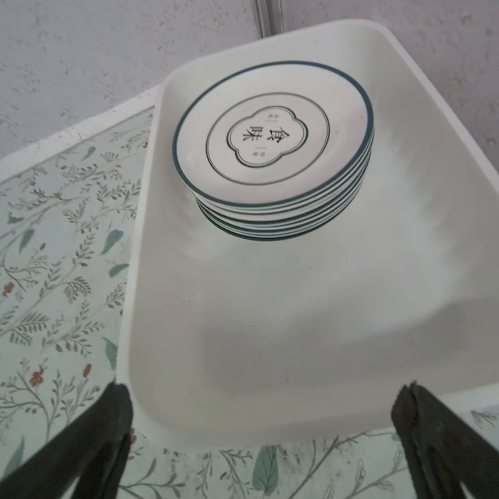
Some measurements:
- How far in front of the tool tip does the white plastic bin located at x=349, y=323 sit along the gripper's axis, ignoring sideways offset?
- 0.110m
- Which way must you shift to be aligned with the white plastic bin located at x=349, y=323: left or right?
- Right
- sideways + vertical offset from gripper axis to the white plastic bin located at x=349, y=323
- 0.062m right, then 0.063m down
